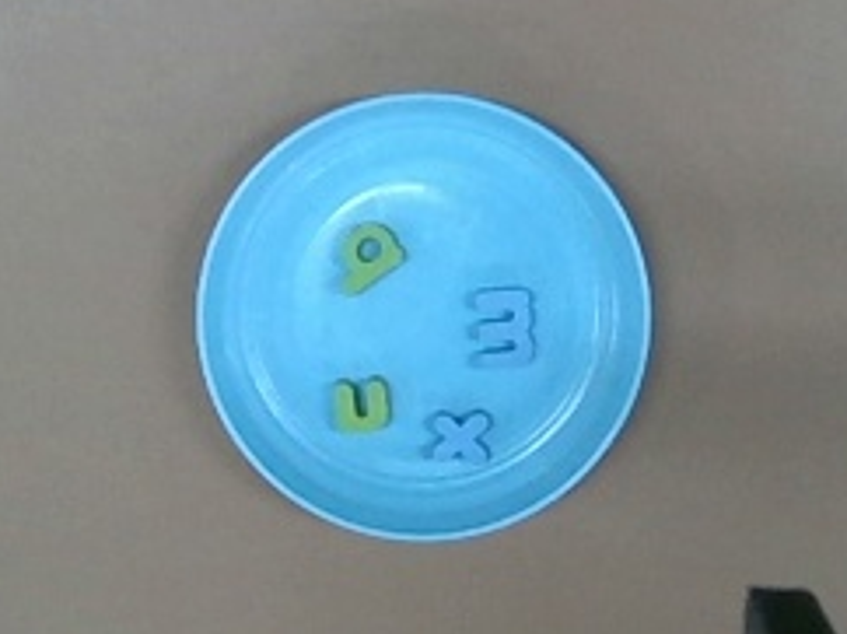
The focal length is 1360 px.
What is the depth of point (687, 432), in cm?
62.8
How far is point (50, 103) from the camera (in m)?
0.615
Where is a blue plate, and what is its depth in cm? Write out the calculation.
Location: (421, 278)
Opposite edges: (197, 317), (649, 317)
Size in the image = 649 - 197 = 452 px
Actual size ≈ 19.9 cm
Depth = focal length * actual size / size in the image = 1360 * 19.9 / 452 = 59.9 cm
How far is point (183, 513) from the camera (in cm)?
62.7
